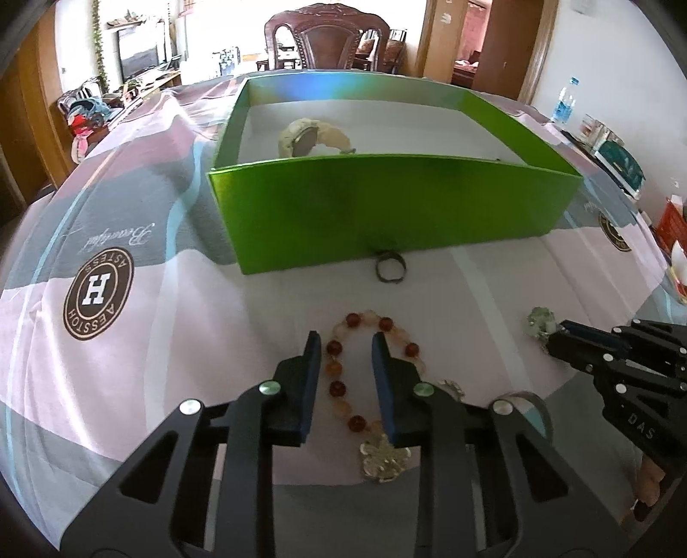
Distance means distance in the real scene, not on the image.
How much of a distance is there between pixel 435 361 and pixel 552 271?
15.1cm

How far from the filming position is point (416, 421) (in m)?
0.067

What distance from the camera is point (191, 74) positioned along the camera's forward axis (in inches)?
115.04

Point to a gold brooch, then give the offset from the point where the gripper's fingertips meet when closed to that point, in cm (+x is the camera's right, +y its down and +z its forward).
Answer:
(384, 460), offset (1.8, 5.1, -3.4)

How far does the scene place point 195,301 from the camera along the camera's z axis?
13.7 centimetres

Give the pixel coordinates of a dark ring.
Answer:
(388, 270)

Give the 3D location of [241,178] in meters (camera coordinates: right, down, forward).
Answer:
(-0.042, -0.039, 0.099)

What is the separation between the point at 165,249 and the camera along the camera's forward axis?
159 mm

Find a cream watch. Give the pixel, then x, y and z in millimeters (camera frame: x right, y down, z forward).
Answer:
[307,137], at (-32, -118, 208)

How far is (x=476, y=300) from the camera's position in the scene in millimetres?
155

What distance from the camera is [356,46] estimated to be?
0.692 meters

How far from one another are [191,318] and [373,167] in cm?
12.5

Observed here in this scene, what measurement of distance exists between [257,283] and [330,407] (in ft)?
0.265

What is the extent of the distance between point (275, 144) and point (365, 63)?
2.464 metres

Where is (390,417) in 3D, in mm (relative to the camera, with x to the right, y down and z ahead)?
(14, 44, 70)

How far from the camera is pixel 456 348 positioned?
0.134m

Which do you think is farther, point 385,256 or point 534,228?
point 534,228

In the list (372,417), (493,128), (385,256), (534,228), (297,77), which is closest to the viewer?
(372,417)

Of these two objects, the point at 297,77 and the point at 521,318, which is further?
the point at 297,77

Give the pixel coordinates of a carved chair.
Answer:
(328, 36)

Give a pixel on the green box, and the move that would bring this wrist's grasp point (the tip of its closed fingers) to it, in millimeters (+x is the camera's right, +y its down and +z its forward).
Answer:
(386, 206), offset (22, -69, 1)

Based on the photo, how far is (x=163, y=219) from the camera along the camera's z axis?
17.6 centimetres
